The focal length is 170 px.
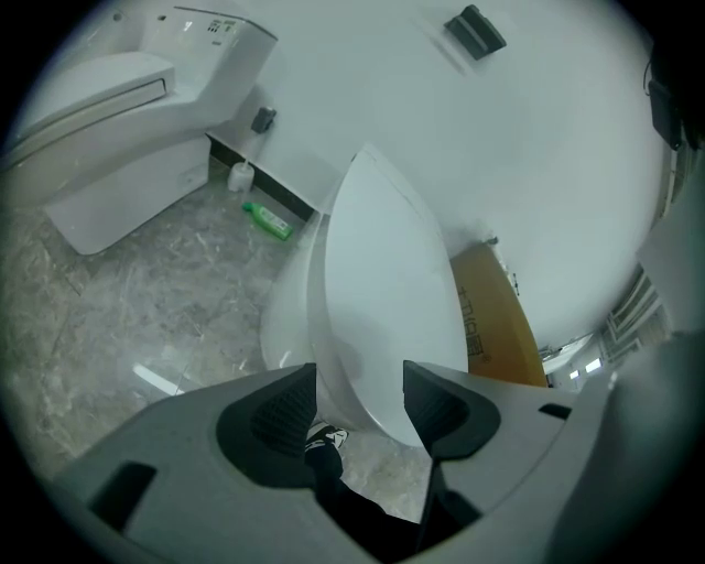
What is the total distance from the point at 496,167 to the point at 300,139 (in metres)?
0.809

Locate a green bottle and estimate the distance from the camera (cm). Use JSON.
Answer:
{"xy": [268, 221], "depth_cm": 61.3}

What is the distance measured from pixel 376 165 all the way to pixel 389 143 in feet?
0.920

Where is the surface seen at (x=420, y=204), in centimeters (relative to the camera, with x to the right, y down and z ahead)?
(21.0, -26.6, 51.6)

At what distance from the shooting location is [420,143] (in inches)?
19.56

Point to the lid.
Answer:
(379,288)

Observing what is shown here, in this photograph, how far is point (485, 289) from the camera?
634mm

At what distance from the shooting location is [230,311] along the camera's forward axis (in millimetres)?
431

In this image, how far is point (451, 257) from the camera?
876 millimetres

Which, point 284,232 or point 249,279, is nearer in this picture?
point 249,279

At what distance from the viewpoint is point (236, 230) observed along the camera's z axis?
1.756 ft

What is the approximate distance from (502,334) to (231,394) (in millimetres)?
756

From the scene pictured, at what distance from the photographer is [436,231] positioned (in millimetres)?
529

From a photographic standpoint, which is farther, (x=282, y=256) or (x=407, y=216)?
(x=282, y=256)

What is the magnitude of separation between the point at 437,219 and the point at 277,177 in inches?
30.77

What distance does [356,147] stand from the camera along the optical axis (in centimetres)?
53.8

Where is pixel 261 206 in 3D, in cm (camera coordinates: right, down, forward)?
(-40.8, -32.1, 61.0)

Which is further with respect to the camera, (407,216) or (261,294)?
(261,294)

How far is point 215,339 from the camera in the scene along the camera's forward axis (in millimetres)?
369
